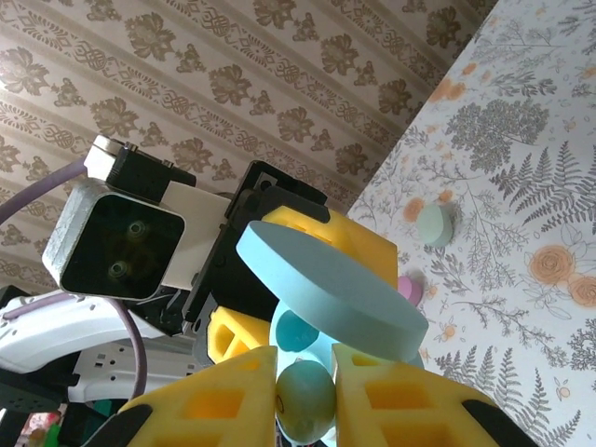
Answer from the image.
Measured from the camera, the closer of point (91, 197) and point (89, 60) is point (91, 197).
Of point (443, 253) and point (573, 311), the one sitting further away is point (443, 253).
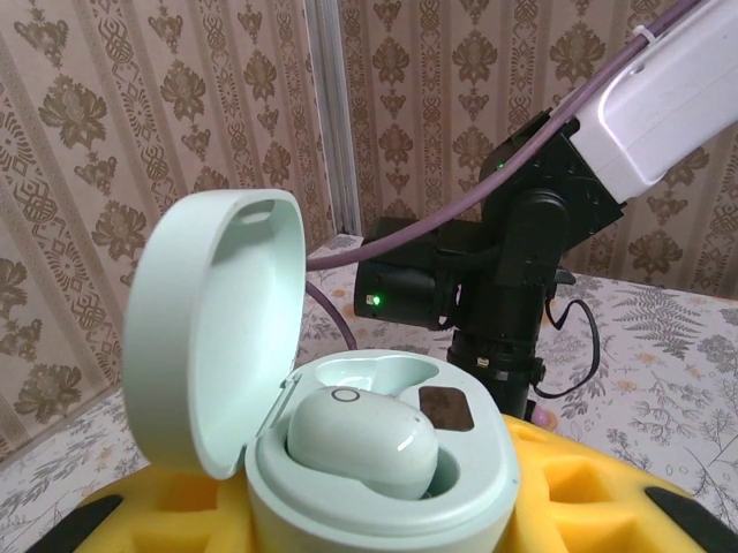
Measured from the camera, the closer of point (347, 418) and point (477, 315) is point (347, 418).
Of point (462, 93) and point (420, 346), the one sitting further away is point (462, 93).
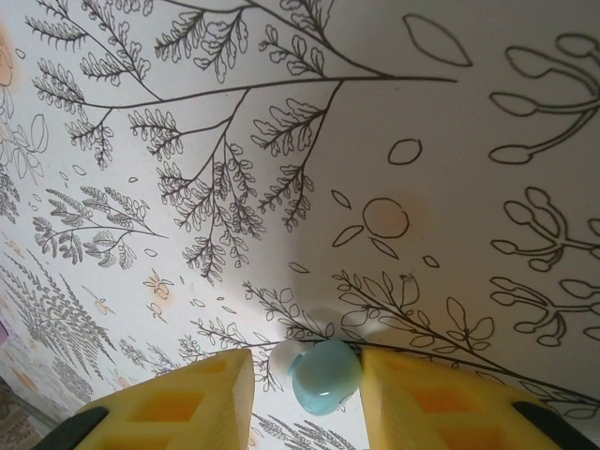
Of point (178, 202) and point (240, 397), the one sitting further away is point (178, 202).
